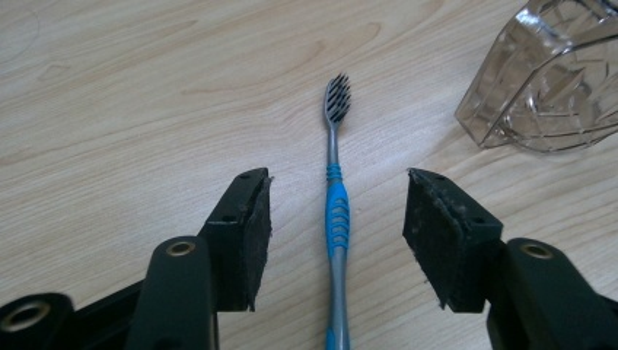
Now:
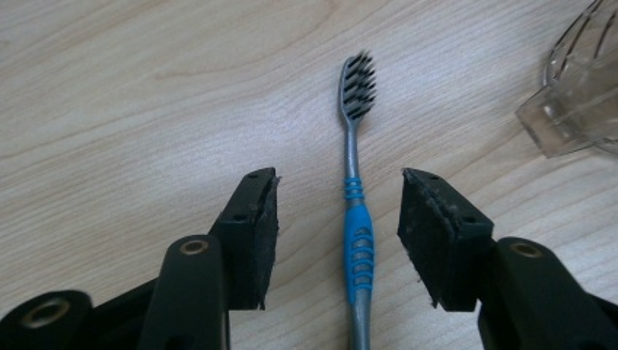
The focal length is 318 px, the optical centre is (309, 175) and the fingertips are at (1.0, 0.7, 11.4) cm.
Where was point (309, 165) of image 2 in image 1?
[299, 164]
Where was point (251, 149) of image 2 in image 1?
[252, 147]
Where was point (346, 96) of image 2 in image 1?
[329, 105]
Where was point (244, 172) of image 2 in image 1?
[238, 172]
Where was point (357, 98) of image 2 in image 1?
[337, 104]
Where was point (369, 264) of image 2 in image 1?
[345, 228]
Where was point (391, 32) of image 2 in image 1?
[364, 65]
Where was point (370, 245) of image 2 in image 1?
[346, 213]
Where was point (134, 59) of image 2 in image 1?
[167, 79]
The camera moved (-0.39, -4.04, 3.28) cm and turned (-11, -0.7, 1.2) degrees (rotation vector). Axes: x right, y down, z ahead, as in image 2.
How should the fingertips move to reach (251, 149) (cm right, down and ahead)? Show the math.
Match in image 1: (252, 147)
Lens distortion: small
Corrected for the turn = (252, 147) rotated by (11, 0.7, -1.2) degrees = (253, 85)
Parallax in y = 85 − 149 = -64 px
Pixels from centre = 85 − 175 = -90 px
Depth = (focal length × move down − pixels from centre × move ahead) ÷ parallax = (318 × (-4.04) − (-90) × 3.28) ÷ (-64) = (-1284.72 − (-295.2)) ÷ (-64) = -989.52 ÷ (-64) = 15.5 cm
Right of the camera = (x − centre x) × depth ÷ focal length = (251 − 309) × 15.5 ÷ 318 = -2.8 cm
Down from the camera = (y − centre y) × depth ÷ focal length = (149 − 175) × 15.5 ÷ 318 = -1.3 cm
Offset = (right, down, depth) − fingertips = (-2.8, -1.3, 15.5) − (1.0, 0.7, 11.4) = (-3.8, -2.0, 4.1) cm
Between the fingers? no
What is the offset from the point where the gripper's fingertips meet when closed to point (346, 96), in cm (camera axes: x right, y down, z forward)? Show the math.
Match in image 1: (329, 105)
Lens distortion: small
Corrected for the turn = (329, 105) rotated by (11, 0.7, -1.2) degrees = (332, 37)
Parallax in y = 37 − 96 = -59 px
Pixels from centre = 37 − 175 = -138 px
Depth = (focal length × move down − pixels from centre × move ahead) ÷ parallax = (318 × (-4.04) − (-138) × 3.28) ÷ (-59) = (-1284.72 − (-452.64)) ÷ (-59) = -832.08 ÷ (-59) = 14.1 cm
Right of the camera = (x − centre x) × depth ÷ focal length = (346 − 309) × 14.1 ÷ 318 = 1.6 cm
Down from the camera = (y − centre y) × depth ÷ focal length = (96 − 175) × 14.1 ÷ 318 = -3.5 cm
Offset = (right, down, depth) − fingertips = (1.6, -3.5, 14.1) − (1.0, 0.7, 11.4) = (0.6, -4.2, 2.7) cm
Between the fingers? no
